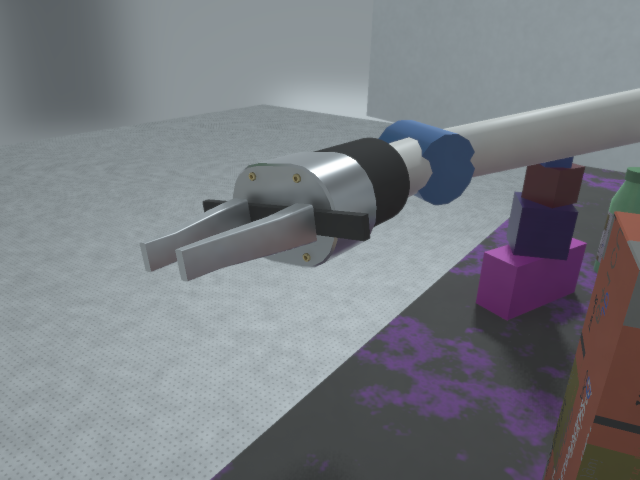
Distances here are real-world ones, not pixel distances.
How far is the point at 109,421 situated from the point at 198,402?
0.230 meters

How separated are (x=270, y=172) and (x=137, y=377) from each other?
4.590 feet

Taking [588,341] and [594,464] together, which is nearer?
[594,464]

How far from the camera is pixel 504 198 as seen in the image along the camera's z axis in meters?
3.158

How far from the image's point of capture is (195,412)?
1.379 metres

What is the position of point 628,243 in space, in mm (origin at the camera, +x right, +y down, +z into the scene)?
(136, 2, 224)

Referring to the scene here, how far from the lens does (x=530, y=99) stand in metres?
4.106

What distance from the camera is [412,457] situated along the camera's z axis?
0.373 m

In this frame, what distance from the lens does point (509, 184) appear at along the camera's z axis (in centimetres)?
343.9

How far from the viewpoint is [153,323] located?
1773mm

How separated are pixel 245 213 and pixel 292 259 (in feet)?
0.123

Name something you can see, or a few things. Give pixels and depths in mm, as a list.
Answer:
- block (526, 280): 542 mm

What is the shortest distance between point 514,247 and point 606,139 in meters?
0.174

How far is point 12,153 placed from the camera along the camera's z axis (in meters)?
3.855

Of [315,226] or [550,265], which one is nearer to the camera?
[315,226]

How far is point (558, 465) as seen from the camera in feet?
0.956

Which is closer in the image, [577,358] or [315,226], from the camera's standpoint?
[315,226]

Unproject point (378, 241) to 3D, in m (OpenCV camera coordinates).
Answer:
(0.285, 0.007, 2.488)
